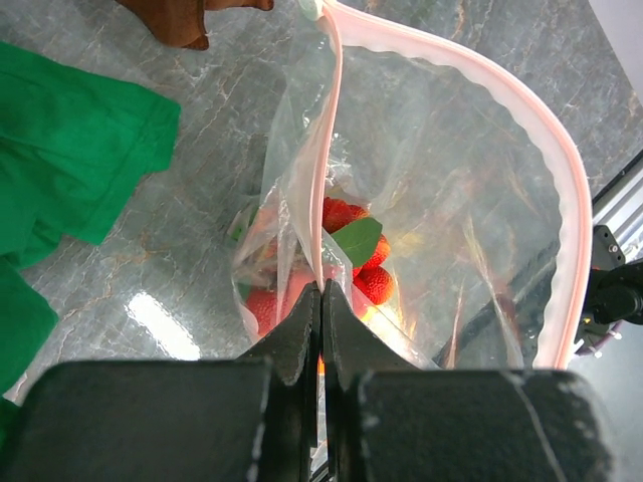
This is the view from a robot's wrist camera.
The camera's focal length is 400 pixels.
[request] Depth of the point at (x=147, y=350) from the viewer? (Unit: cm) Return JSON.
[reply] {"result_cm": 38.2}
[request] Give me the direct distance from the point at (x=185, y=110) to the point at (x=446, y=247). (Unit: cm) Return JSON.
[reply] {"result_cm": 32.9}
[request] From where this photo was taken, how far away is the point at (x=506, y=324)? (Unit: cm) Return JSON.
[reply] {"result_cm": 49.0}
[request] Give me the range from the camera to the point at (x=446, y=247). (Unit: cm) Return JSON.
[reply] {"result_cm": 48.1}
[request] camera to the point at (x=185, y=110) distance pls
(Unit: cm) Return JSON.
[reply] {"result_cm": 38.1}
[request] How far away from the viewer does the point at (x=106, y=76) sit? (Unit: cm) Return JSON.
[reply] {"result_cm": 35.0}
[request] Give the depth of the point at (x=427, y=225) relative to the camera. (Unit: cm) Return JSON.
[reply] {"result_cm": 47.3}
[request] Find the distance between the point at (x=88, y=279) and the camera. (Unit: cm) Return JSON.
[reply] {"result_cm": 36.5}
